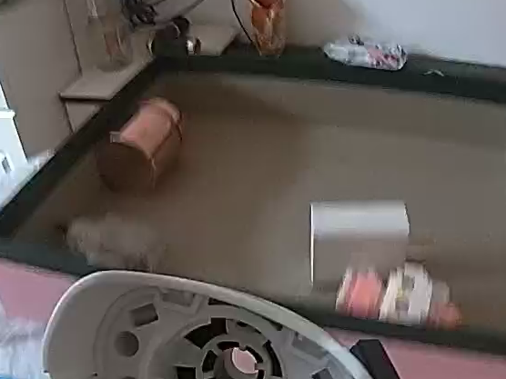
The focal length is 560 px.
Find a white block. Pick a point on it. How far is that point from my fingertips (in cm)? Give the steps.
Where the fingertips would meet: pixel (229, 366), depth: about 12.9 cm
White block: pixel (350, 231), depth: about 27.1 cm
Forward = object depth - fingertip depth = 27.1 - 12.9 = 14.2 cm
Right of the fingertips: about 6.0 cm
Down from the fingertips: about -2.7 cm
Distance = sqrt(forward^2 + right^2 + down^2) = sqrt(14.2^2 + 6.0^2 + (-2.7)^2) = 15.7 cm
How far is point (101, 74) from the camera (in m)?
1.239
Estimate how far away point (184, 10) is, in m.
1.376
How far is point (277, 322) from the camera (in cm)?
9.3
